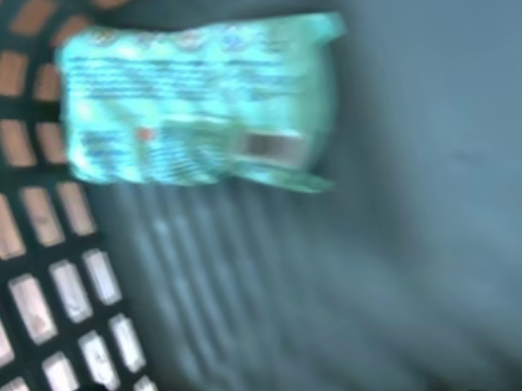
the pale green packet at x=199, y=105 len (cm) = 12.2
estimated width of the pale green packet at x=199, y=105 (cm) = 6.6
the pale green packet at x=199, y=105 distance to camera (cm) = 21.3
